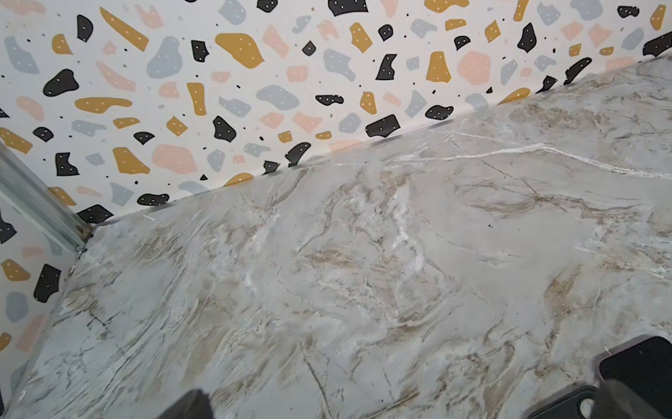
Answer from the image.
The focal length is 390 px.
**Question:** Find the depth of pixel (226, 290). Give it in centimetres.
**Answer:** 52.3 centimetres

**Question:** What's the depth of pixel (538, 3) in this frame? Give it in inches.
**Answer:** 21.1 inches

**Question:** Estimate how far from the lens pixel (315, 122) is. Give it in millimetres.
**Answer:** 642 millimetres

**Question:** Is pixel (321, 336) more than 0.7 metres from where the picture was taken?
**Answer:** no

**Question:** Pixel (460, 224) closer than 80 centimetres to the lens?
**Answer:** yes

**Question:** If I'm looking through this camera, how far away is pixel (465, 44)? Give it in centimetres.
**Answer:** 57.0 centimetres

